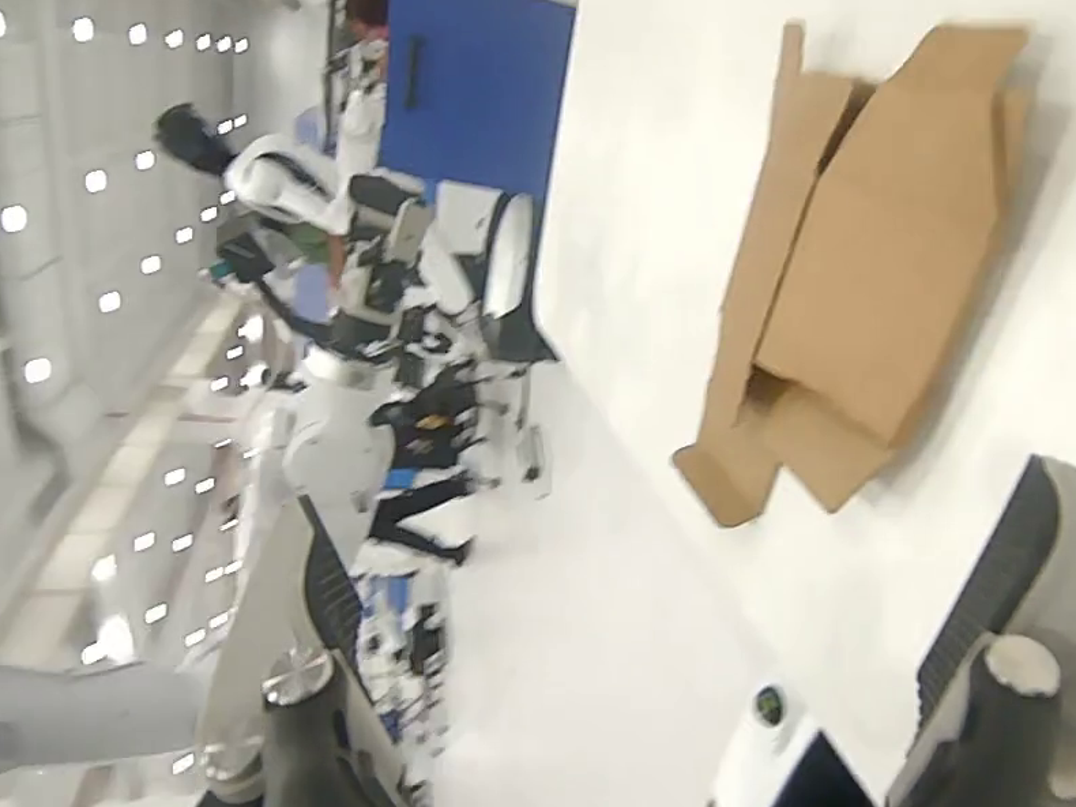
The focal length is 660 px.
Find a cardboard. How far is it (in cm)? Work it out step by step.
Location: (884, 192)
Endpoints: (803, 482), (914, 52)
Apparent size = √((914 − 803)² + (482 − 52)²) = 444 px
Real size ≈ 16.7 cm
Distance from the camera = focal length × real size ÷ apparent size = 660 × 16.7 ÷ 444 = 24.8 cm
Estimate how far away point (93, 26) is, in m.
5.256
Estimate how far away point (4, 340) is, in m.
5.162
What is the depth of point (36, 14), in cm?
493.2
